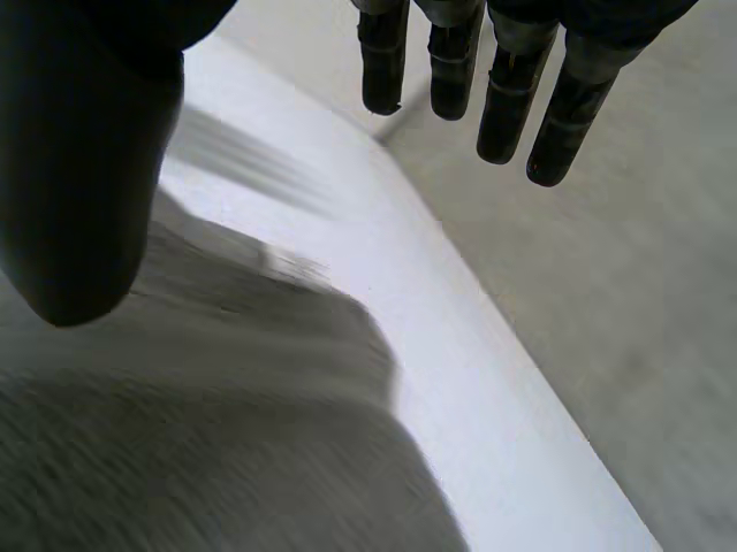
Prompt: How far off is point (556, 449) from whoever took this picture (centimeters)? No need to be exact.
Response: 50 cm.

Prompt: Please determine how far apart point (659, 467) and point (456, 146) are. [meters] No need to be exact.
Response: Best guess: 0.57 m.

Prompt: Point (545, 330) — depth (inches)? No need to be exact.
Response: Approximately 26 in.

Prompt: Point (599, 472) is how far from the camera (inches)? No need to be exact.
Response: Maybe 21 in.

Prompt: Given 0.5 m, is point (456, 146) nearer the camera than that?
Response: no

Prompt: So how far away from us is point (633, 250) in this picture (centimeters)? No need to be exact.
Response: I'd say 60 cm.

